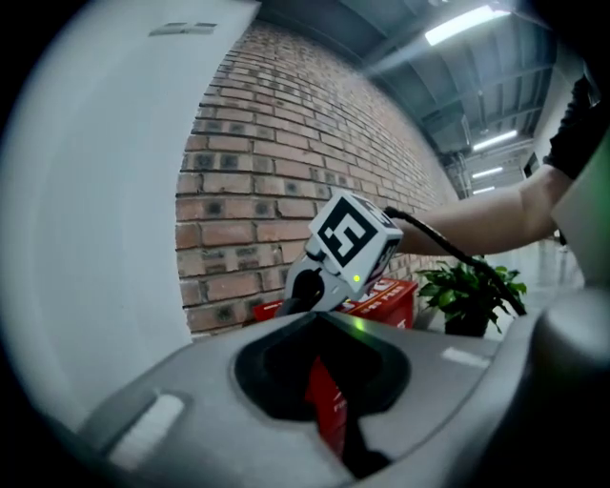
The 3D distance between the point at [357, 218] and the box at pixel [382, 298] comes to 22 centimeters.
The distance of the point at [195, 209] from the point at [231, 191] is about 9 centimeters.
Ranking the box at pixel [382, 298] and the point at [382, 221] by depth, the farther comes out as the box at pixel [382, 298].
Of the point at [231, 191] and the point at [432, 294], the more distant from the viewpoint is the point at [432, 294].
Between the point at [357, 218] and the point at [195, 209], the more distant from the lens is the point at [195, 209].
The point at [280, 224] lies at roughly 37 centimeters from the camera.
